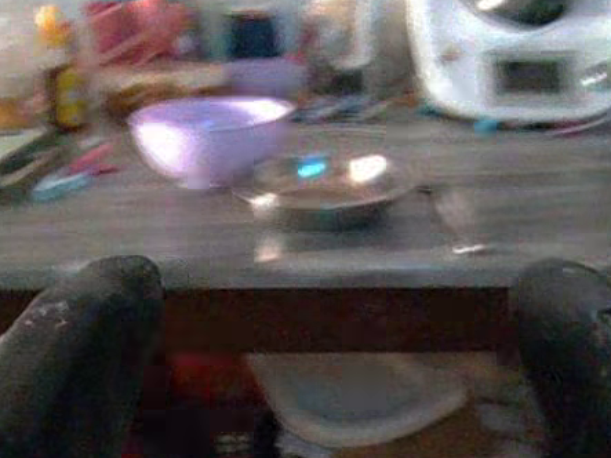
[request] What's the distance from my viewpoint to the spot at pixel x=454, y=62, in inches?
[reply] 28.3 in.
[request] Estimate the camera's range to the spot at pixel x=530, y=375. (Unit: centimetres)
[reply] 9.2 cm.
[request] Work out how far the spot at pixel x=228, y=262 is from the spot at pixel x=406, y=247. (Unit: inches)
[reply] 4.8 in.
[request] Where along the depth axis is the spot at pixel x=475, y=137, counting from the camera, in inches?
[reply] 26.5 in.
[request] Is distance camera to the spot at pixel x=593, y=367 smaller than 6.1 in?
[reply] Yes.
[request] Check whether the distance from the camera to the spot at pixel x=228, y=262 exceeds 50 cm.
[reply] No.
